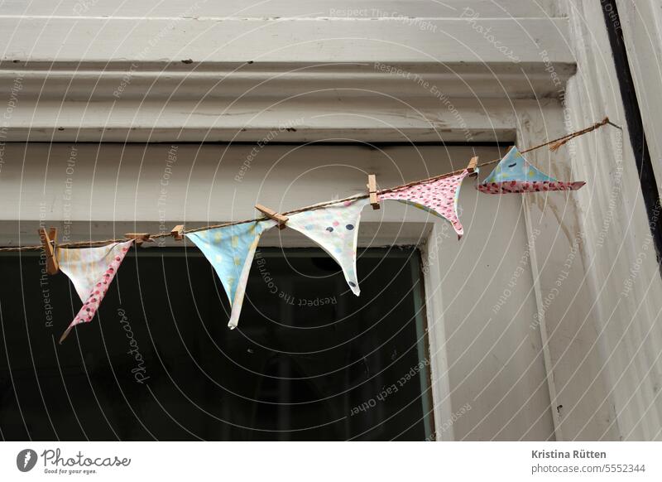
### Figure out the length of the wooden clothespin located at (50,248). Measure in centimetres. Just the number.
7

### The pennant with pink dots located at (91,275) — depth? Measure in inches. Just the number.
82

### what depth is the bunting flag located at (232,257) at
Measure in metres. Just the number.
2.06

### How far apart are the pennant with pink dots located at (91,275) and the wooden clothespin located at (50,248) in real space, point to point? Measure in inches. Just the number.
3

